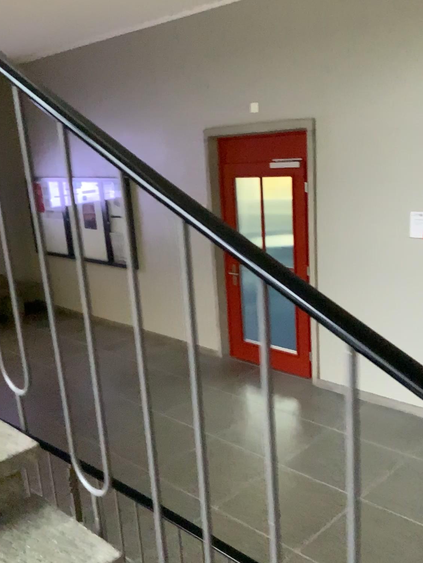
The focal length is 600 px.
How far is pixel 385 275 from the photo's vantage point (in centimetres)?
493

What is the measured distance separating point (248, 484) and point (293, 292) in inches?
131

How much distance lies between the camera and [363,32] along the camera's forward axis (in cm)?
471

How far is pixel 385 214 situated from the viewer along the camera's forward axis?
15.9ft

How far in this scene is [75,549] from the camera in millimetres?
1236

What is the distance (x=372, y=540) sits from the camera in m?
3.48

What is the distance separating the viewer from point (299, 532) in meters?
3.38

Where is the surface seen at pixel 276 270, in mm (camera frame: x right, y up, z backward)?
(92, 16, -836)

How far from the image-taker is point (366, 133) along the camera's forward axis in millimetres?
4838

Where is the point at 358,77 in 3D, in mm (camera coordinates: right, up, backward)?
(1163, 1619, -4801)

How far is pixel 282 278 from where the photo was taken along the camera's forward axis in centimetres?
83

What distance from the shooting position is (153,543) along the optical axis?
7.81 ft

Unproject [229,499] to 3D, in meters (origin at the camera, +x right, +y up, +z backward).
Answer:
(0.11, -1.39, -3.77)
